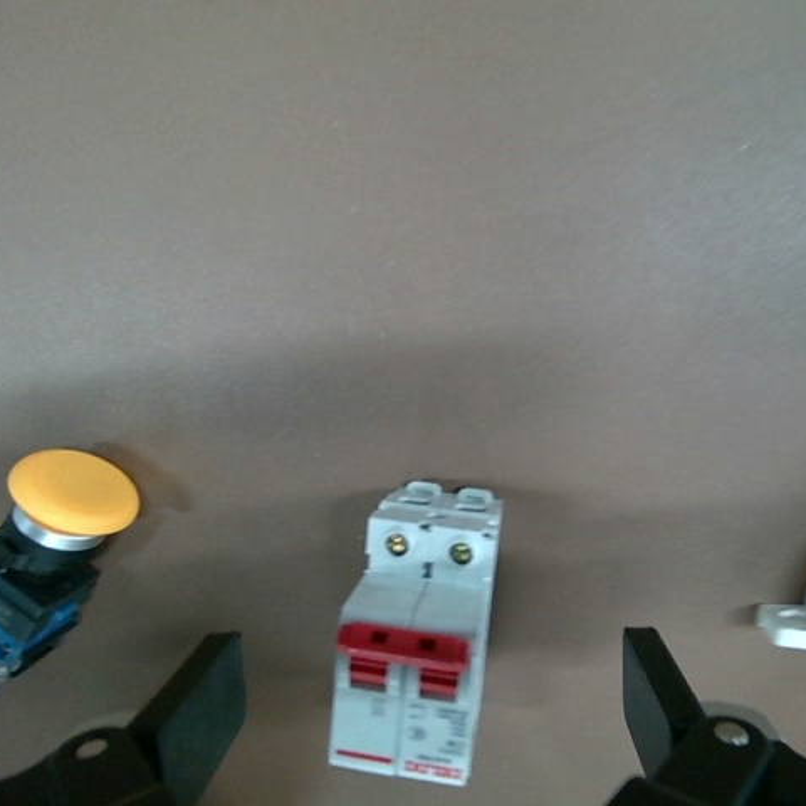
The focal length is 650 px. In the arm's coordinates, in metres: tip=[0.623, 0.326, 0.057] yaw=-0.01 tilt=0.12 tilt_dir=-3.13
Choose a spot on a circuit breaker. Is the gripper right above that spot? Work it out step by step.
Circuit breaker: at (423, 580)
Spot straight below the gripper: (433, 642)
Error right in the picture ~ -0.006 m
Error up in the picture ~ 0.009 m
Picture right, in the arm's axes = (cos(yaw), sin(yaw)) = (cos(-0.01), sin(-0.01)) = (1.000, -0.010)
Picture up, in the arm's axes = (-sin(yaw), cos(yaw)) = (0.010, 1.000)
Move = error right * picture right + error up * picture up = -0.006 * (1.000, -0.010) + 0.009 * (0.010, 1.000) = (-0.006, 0.009) m
New position = tip + move = (0.623, 0.326) + (-0.006, 0.009) = (0.617, 0.335) m
Distance to move = sqrt((-0.006)**2 + 0.009**2) = 0.011 m
Lined up (within 0.02 m)? 0.011 < 0.02, so yes
